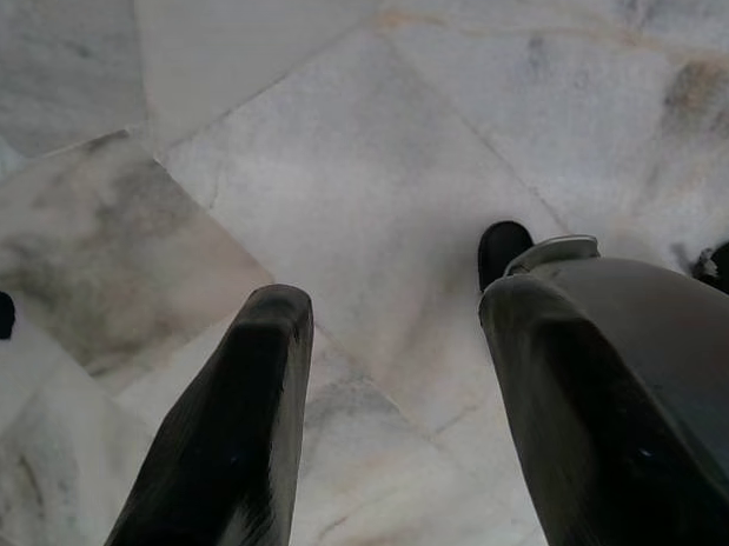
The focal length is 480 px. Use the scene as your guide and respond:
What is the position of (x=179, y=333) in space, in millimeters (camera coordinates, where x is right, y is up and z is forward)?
(-261, -86, 675)

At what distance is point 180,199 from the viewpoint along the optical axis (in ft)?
2.13

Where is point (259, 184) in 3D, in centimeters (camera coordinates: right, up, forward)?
(-13.8, 11.7, 63.0)

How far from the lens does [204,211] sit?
2.117 ft

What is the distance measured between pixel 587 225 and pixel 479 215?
0.13 metres

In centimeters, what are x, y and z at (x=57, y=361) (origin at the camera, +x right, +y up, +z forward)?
(-46.0, -13.3, 71.3)

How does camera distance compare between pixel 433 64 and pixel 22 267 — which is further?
pixel 22 267

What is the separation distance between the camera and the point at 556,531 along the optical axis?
0.248ft

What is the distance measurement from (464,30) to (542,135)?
0.16 metres

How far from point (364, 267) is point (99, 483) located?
21.28 inches

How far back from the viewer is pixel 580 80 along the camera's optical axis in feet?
1.89

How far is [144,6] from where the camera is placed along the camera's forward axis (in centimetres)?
62.1

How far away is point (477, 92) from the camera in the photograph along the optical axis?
58.8 centimetres

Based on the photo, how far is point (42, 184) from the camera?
674mm

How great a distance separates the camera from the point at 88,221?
0.67 metres

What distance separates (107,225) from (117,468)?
1.221ft

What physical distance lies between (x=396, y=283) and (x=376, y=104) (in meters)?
0.23

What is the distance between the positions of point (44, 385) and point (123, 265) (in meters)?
0.24

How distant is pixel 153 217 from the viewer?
65.7 cm

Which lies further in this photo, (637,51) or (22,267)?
(22,267)
